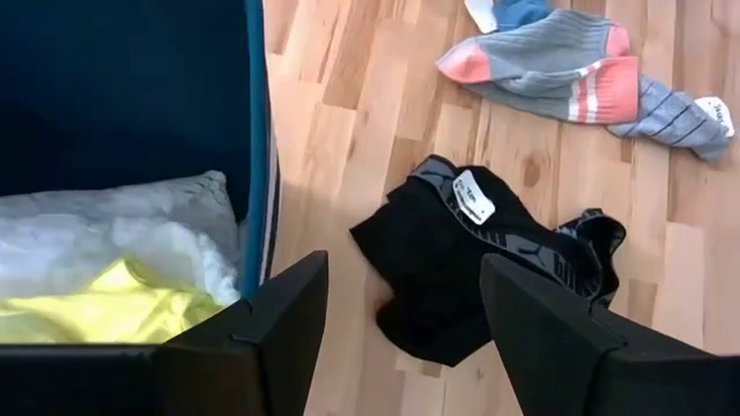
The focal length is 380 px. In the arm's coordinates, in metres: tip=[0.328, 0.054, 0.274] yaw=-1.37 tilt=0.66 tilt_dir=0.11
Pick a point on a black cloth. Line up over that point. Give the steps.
Black cloth: at (422, 243)
Going straight down, the gripper lands at: (365, 314)
Error right in the image ~ 0.052 m
Error up in the image ~ 0.064 m
Image right, in the arm's axes = (cos(yaw), sin(yaw)) = (cos(-1.37), sin(-1.37)) = (0.199, -0.980)
Image up, in the arm's axes = (-sin(yaw), cos(yaw)) = (0.980, 0.199)
Move = error right * image right + error up * image up = 0.052 * (0.199, -0.980) + 0.064 * (0.980, 0.199) = (0.073, -0.038) m
Goal = tip + move = (0.328, 0.054) + (0.073, -0.038) = (0.401, 0.016) m
Distance to move = sqrt(0.073**2 + (-0.038)**2) = 0.082 m
Lined up before the move (within 0.02 m)? 0.082 >= 0.02, so no
